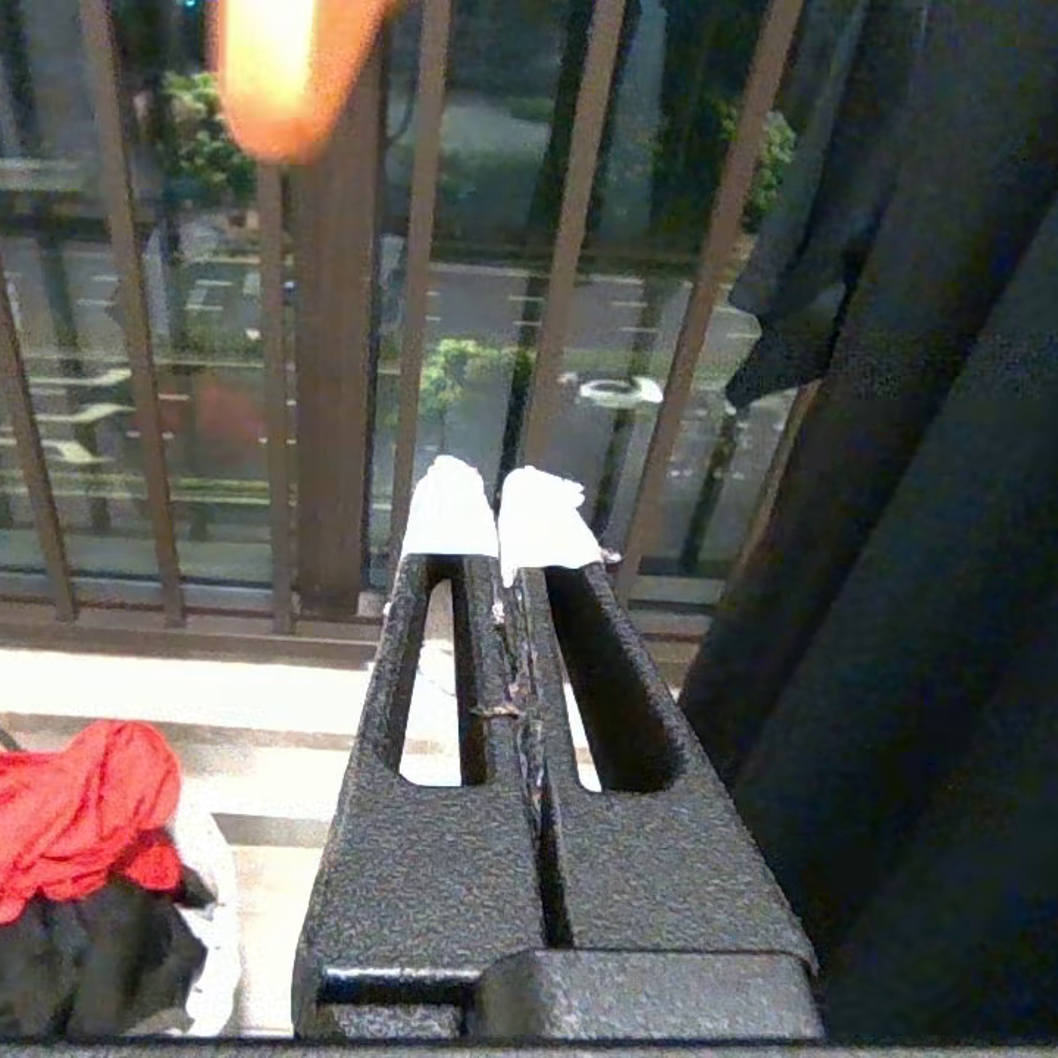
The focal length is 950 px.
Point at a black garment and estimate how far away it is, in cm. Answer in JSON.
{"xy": [58, 974], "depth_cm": 81.3}
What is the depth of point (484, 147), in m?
0.788
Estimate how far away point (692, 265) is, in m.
0.848
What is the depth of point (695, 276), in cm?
85.2
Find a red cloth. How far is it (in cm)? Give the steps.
Position in the image: (58, 825)
Opposite edges: (53, 753), (81, 896)
Size in the image = √((81 − 53)² + (896 − 753)²) = 146 px
Actual size ≈ 13.6 cm
Distance = focal length × actual size ÷ size in the image = 950 × 13.6 ÷ 146 = 88.5 cm
